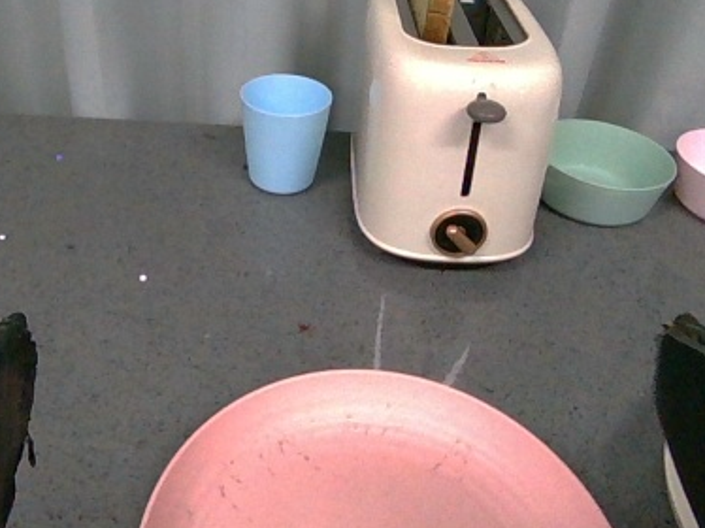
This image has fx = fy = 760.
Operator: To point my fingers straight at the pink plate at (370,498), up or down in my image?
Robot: down
